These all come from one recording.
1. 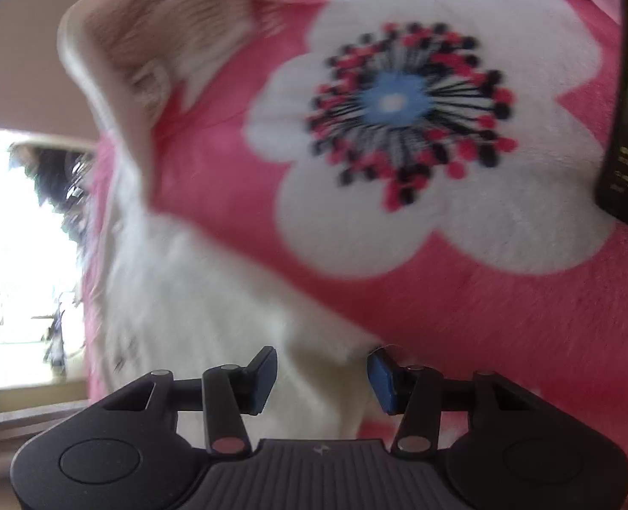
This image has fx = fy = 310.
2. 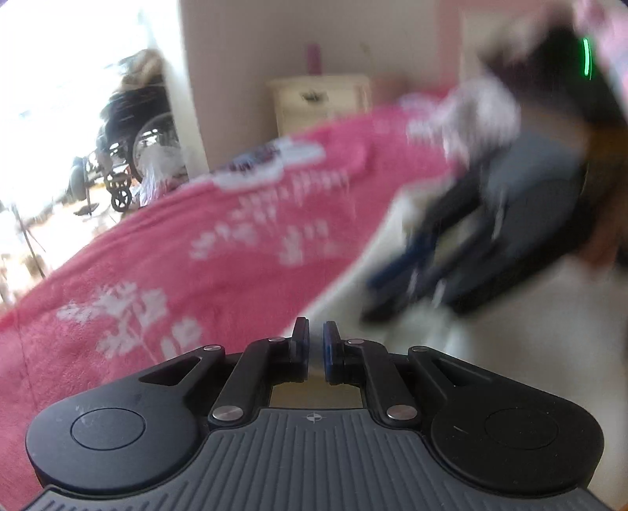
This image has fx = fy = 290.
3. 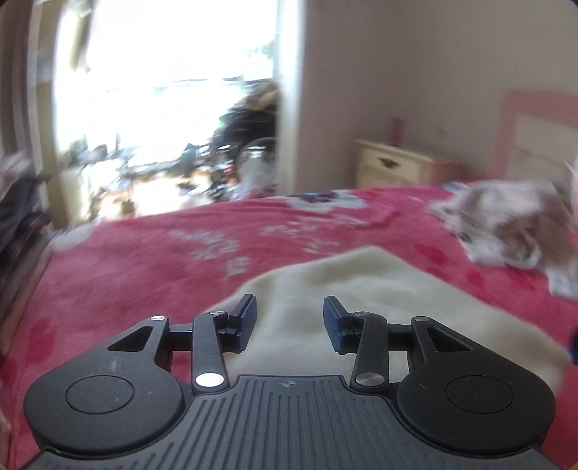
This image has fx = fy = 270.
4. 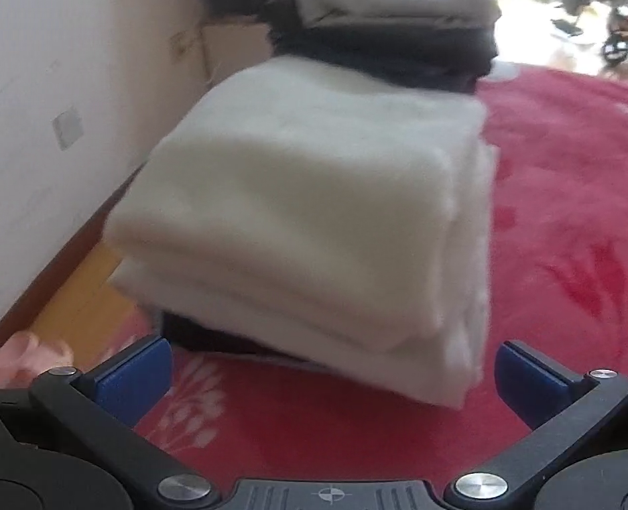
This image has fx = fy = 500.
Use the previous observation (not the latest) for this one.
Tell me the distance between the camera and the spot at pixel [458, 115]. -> 49.8in
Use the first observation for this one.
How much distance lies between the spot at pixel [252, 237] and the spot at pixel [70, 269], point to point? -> 134.6in
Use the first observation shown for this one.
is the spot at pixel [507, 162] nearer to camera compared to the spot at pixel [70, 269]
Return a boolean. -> true
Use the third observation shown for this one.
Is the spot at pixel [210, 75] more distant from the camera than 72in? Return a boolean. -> true
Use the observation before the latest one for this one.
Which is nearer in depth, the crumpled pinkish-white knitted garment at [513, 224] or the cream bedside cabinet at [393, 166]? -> the crumpled pinkish-white knitted garment
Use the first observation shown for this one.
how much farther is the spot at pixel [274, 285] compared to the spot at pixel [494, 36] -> 3.2in
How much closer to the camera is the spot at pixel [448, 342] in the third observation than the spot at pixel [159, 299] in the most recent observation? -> 9.7in
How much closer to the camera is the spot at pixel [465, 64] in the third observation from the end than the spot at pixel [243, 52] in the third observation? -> 65.0in
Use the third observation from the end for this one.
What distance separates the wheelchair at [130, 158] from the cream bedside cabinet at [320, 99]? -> 45.5in
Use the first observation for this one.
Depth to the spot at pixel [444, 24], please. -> 5.2in
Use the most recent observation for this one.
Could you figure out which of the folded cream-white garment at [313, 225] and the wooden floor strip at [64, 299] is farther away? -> the wooden floor strip
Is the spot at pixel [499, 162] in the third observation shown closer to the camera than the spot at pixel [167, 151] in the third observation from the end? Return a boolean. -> true
